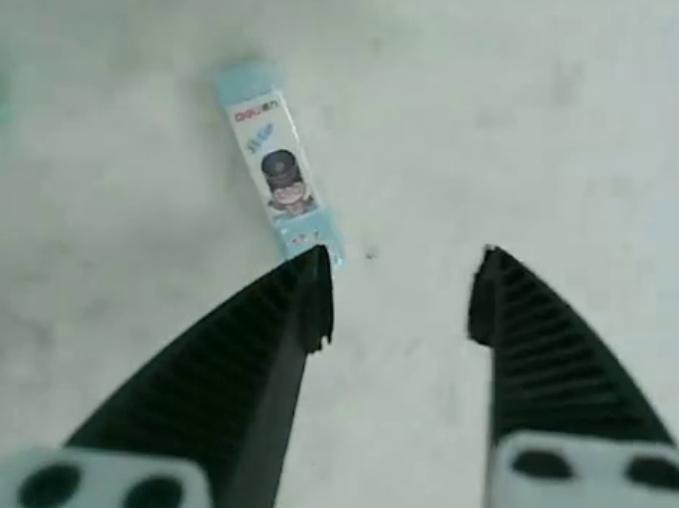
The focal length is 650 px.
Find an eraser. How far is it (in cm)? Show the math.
Location: (250, 92)
Edge pixels: (253, 178), (304, 158)
Span in the image = √((304 − 253)² + (178 − 158)²) = 55 px
True span ≈ 1.4 cm
Distance = focal length × true span ÷ span in the image = 650 × 1.4 ÷ 55 = 16.5 cm
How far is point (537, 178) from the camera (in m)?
0.191
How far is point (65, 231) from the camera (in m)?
0.185
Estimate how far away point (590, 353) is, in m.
0.102
